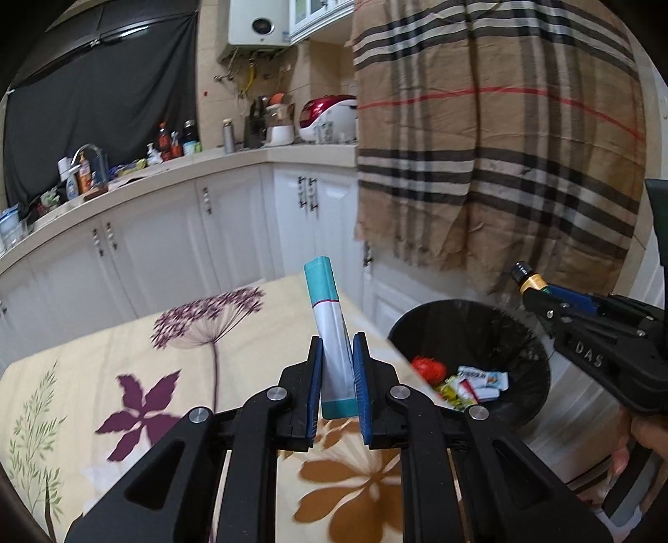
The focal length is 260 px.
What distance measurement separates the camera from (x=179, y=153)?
119.0cm

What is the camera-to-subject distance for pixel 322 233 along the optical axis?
2.959 feet

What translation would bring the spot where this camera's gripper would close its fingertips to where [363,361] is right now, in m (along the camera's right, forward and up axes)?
(0.010, -0.036, 0.004)

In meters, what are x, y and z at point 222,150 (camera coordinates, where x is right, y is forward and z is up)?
(-0.688, 1.281, 0.775)

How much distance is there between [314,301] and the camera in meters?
0.134

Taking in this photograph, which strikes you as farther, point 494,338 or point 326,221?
point 326,221

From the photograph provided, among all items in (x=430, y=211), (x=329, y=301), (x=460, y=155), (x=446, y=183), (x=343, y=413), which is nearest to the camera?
(x=343, y=413)

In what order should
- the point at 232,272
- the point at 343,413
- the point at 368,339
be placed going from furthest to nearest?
the point at 232,272, the point at 368,339, the point at 343,413

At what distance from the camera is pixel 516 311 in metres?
0.386

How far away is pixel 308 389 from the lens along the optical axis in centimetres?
8.1

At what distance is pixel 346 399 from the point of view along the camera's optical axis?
0.341 feet

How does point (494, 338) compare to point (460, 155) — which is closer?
point (460, 155)

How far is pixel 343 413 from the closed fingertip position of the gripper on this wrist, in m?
0.037

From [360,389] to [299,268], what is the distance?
3.648ft

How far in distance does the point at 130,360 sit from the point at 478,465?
35.4 cm

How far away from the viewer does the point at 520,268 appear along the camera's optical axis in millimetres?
176

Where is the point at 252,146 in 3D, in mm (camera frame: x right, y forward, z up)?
(-475, 1238, 748)

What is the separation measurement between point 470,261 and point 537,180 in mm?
207

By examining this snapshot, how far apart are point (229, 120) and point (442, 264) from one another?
4.612 feet

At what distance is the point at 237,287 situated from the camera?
3.943 ft

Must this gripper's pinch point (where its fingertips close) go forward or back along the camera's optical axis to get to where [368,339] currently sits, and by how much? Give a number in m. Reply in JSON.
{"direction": "forward", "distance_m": 0.137}

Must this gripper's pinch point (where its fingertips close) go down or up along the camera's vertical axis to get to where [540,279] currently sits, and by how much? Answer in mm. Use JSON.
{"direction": "up", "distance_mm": 36}

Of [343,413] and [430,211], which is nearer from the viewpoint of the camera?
[343,413]

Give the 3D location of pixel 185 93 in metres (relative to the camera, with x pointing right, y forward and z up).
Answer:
(-0.911, 1.017, 1.120)

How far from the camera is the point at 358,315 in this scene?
11.88 inches

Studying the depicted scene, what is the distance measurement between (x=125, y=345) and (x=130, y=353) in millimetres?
27

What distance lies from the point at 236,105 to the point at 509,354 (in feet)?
5.682
